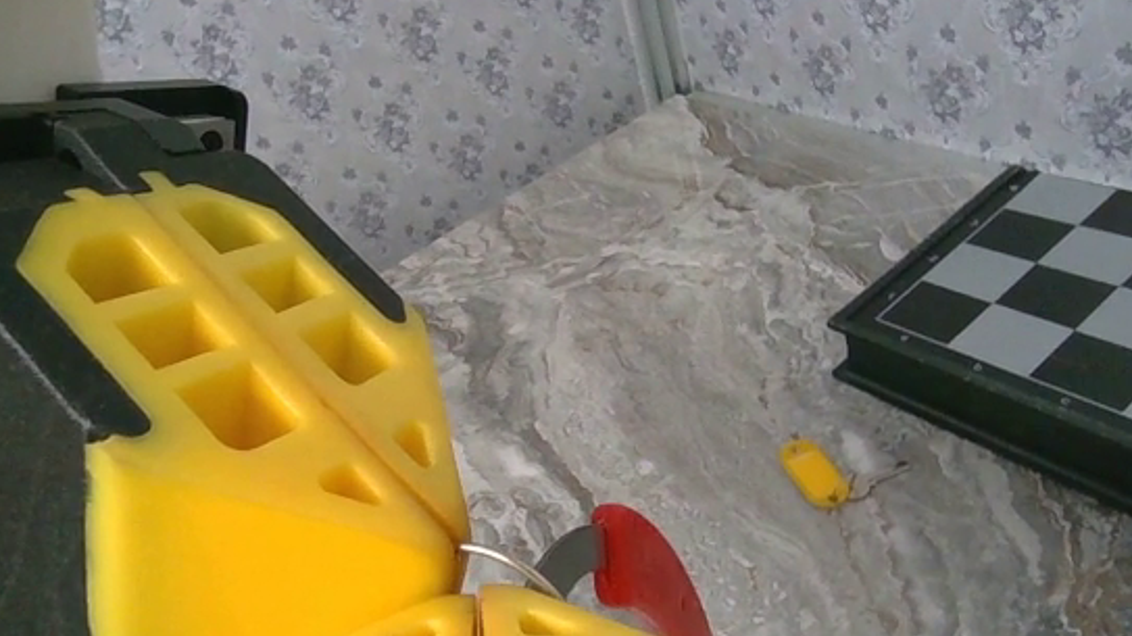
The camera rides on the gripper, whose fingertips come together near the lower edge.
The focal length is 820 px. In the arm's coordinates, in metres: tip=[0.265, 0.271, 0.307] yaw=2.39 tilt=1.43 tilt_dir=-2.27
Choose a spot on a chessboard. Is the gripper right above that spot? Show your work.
Chessboard: pixel (1028, 320)
Spot straight below the gripper: (478, 628)
Offset right in the picture ≈ 0.223 m
Offset up in the picture ≈ 0.284 m
Picture right, in the arm's axes = (cos(yaw), sin(yaw)) = (cos(2.39), sin(2.39)) = (-0.731, 0.683)
Picture up, in the arm's axes = (-sin(yaw), cos(yaw)) = (-0.683, -0.731)
Move = offset right × picture right + offset up × picture up = 0.223 × (-0.731, 0.683) + 0.284 × (-0.683, -0.731) = (-0.357, -0.055) m
Goal = tip + move = (0.265, 0.271) + (-0.357, -0.055) = (-0.092, 0.216) m
Length of the move = √((-0.357)² + (-0.055)²) = 0.361 m
Lined up (within 0.02 m)? 0.361 ≥ 0.02, so no
